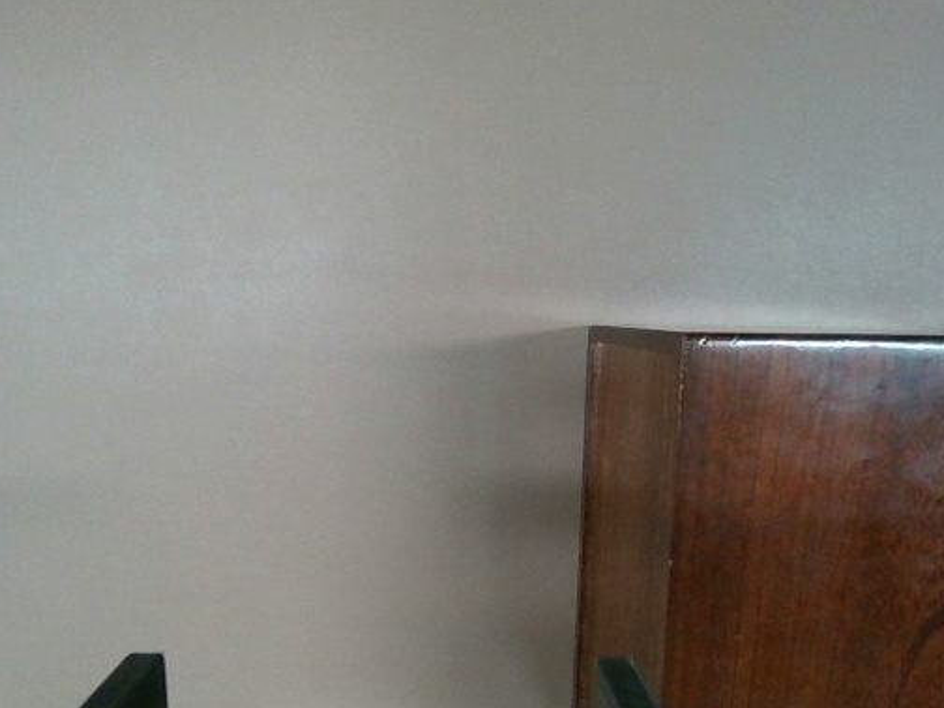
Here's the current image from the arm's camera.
[INFO] sideways move to the dark polished box near (813, 581): Right by 204 millimeters.
